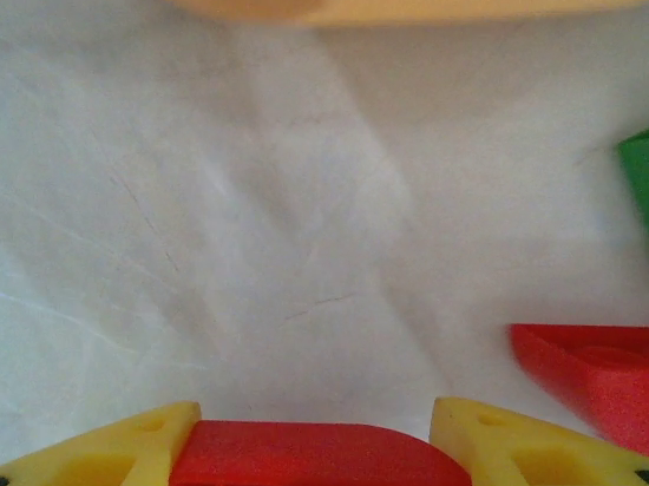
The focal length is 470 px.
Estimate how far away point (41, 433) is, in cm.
10.8
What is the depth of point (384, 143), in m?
0.10
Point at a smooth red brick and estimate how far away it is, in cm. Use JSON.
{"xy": [319, 475], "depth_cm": 6.4}
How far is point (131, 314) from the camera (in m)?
0.11
